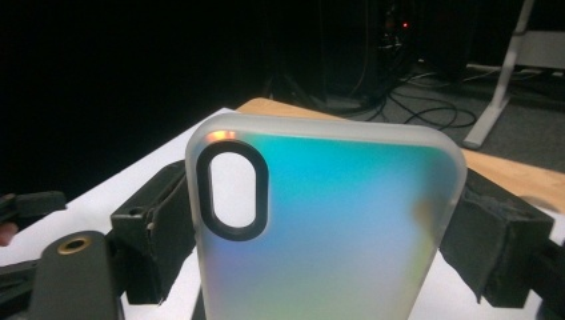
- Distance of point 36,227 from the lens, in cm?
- 42.8 centimeters or so.
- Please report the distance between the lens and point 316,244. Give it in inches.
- Around 3.1 inches.
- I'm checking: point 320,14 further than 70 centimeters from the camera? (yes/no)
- yes
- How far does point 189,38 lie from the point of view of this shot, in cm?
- About 118.4 centimeters from the camera.
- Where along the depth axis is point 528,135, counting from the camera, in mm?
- The depth is 1308 millimeters.
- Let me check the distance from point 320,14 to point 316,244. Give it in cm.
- 143.8 centimeters
